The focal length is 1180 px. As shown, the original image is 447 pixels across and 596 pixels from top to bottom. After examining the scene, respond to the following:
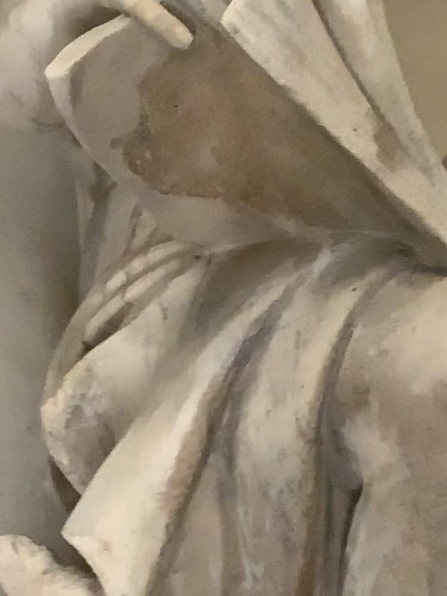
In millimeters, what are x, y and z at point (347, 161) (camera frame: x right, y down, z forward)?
(148, -163, 1437)

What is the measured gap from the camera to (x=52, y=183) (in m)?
2.91

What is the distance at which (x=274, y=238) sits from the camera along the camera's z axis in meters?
1.63

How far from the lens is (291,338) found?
1.40 m

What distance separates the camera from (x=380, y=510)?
4.27 ft

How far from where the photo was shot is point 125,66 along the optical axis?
1471 millimetres

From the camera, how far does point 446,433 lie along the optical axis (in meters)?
1.26

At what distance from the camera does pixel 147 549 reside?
1337mm

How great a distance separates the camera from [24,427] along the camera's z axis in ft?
7.97

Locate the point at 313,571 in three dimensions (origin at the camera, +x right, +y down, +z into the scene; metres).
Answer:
(0.11, 0.33, 1.42)

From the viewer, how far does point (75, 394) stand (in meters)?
1.70
